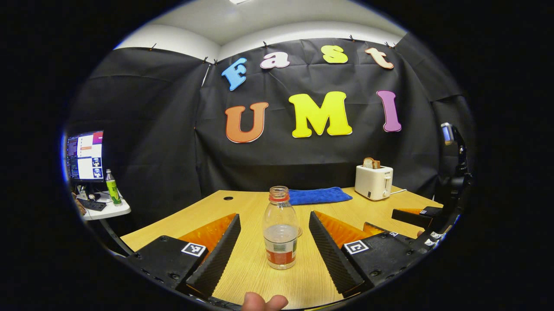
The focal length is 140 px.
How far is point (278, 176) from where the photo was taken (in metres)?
0.765

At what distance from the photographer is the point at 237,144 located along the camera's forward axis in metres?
0.807

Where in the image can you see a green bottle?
(112,188)

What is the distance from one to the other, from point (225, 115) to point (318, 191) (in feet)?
2.572

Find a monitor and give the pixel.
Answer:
(85, 156)

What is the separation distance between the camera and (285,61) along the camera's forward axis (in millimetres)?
750

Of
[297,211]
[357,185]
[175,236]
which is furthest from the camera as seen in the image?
[357,185]

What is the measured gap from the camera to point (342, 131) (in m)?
0.697

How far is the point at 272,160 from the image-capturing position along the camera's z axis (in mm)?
759

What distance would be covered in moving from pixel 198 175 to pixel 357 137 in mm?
1053

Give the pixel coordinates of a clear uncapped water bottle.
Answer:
(281, 235)

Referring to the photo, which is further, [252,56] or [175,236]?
[252,56]

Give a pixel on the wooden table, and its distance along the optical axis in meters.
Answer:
(242, 203), 0.607 meters

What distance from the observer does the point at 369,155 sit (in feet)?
2.212

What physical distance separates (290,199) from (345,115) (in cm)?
59.8

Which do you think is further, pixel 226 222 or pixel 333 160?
pixel 333 160

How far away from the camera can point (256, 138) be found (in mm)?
783

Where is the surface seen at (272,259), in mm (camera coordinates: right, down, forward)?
(-6, 190, 173)

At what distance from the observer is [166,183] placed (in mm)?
648

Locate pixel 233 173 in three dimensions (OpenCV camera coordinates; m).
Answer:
(-0.256, 0.101, 0.816)

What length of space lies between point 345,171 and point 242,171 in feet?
1.962
